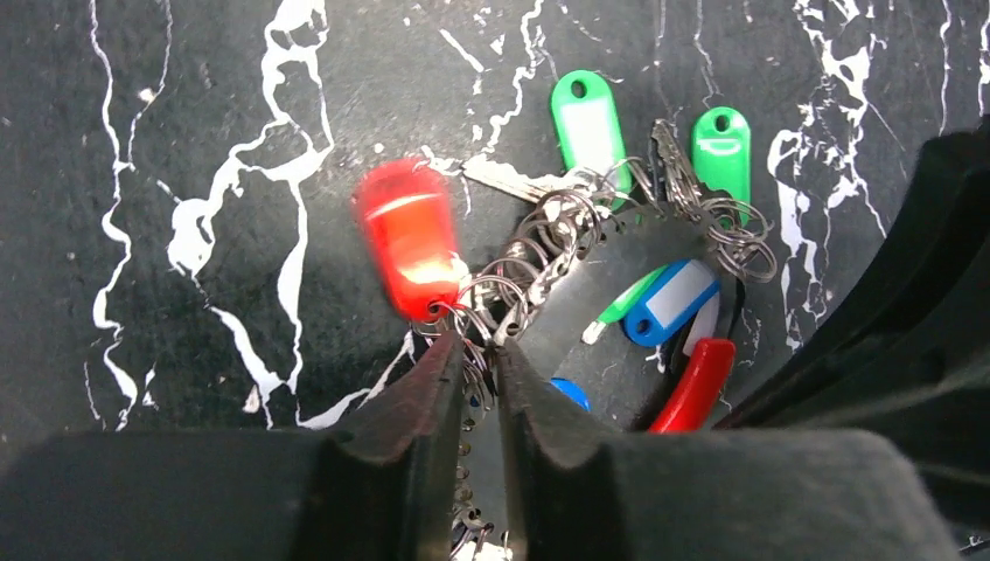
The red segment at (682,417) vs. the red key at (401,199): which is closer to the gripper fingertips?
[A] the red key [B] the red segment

A

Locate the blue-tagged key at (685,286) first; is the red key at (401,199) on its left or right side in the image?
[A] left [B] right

A

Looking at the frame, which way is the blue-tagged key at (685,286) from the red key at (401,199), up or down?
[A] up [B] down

B

